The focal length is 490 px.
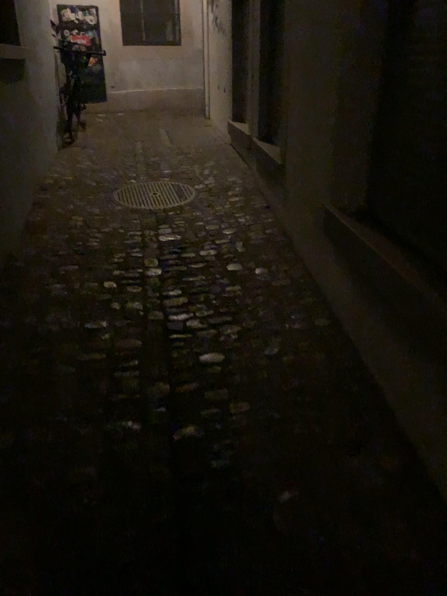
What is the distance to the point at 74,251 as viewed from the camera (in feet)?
9.85

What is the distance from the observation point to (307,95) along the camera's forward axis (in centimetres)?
257

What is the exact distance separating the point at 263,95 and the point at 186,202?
116 cm

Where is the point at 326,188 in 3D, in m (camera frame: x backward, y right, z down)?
(-2.32, 0.49, -0.49)

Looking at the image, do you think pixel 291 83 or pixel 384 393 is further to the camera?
pixel 291 83

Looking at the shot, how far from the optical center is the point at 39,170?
4242mm

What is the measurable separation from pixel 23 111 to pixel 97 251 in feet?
4.76

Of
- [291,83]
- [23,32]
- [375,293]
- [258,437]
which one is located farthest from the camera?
[23,32]

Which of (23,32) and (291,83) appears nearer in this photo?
(291,83)

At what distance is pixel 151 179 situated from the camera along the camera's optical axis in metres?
4.45

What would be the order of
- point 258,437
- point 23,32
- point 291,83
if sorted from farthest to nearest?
point 23,32, point 291,83, point 258,437

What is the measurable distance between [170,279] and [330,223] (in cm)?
93

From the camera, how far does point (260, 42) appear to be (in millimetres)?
4105

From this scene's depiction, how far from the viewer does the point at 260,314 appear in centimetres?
237

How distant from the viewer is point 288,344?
214 cm

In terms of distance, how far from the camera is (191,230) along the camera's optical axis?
3334 millimetres

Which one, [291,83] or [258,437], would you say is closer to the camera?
[258,437]

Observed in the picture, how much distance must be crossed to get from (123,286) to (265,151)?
6.09 ft

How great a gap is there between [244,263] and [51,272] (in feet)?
3.57

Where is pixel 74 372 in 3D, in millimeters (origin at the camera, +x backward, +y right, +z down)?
(-1987, -597, 327)

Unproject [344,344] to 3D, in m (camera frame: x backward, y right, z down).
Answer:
(-2.12, 0.52, 0.23)

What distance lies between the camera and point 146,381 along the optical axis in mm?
1957

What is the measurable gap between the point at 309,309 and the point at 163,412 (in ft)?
3.07
